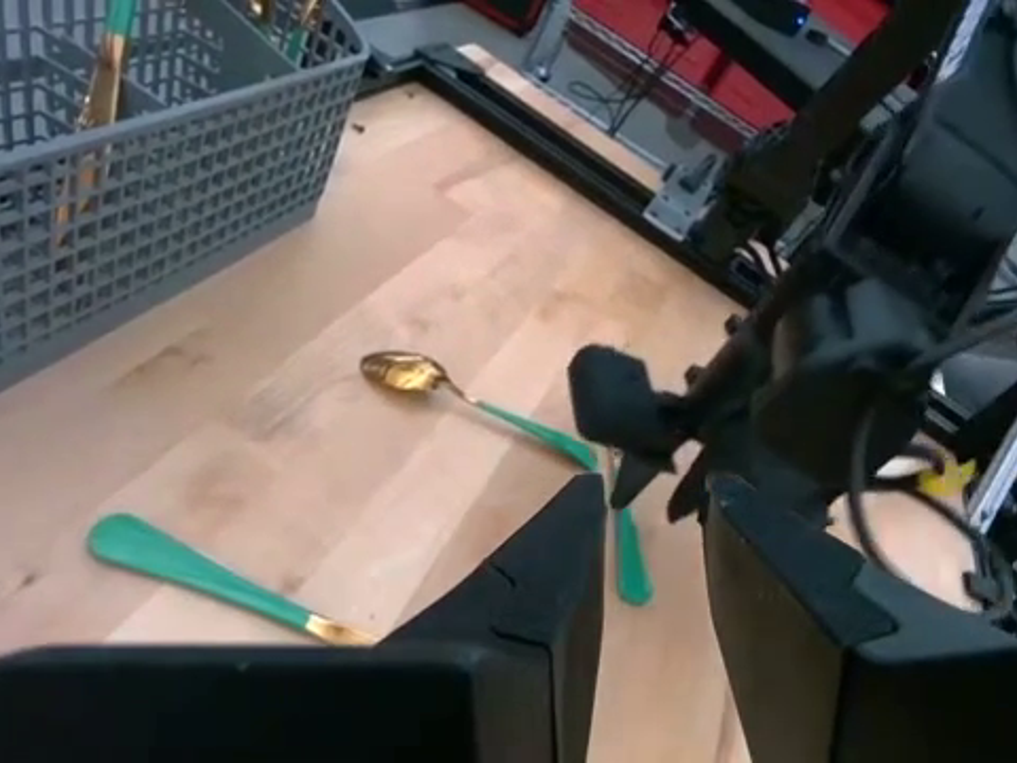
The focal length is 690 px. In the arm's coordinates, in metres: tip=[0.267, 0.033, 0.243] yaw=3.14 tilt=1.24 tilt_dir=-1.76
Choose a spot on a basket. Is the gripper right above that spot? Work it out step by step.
Basket: pixel (123, 191)
Spot straight below the gripper: below the image
Error right in the image ≈ -0.174 m
Error up in the image ≈ 0.220 m
Image right, in the arm's axes = (cos(yaw), sin(yaw)) = (cos(3.14), sin(3.14)) = (-1.000, 0.002)
Image up, in the arm's axes = (-sin(yaw), cos(yaw)) = (-0.002, -1.000)
Move = error right · image right + error up · image up = -0.174 · (-1.000, 0.002) + 0.220 · (-0.002, -1.000) = (0.174, -0.220) m
Goal = tip + move = (0.267, 0.033) + (0.174, -0.220) = (0.441, -0.187) m
Distance to move = √(0.174² + (-0.220)²) = 0.280 m
Lined up (within 0.02 m)? 0.280 ≥ 0.02, so no
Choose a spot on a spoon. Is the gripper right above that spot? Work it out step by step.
Spoon: pixel (484, 407)
Spot straight below the gripper: below the image
Error right in the image ≈ 0.031 m
Error up in the image ≈ 0.263 m
Image right, in the arm's axes = (cos(yaw), sin(yaw)) = (cos(3.14), sin(3.14)) = (-1.000, 0.002)
Image up, in the arm's axes = (-sin(yaw), cos(yaw)) = (-0.002, -1.000)
Move = error right · image right + error up · image up = 0.031 · (-1.000, 0.002) + 0.263 · (-0.002, -1.000) = (-0.032, -0.263) m
Goal = tip + move = (0.267, 0.033) + (-0.032, -0.263) = (0.235, -0.230) m
Distance to move = √((-0.032)² + (-0.263)²) = 0.265 m
Lined up (within 0.02 m)? 0.265 ≥ 0.02, so no
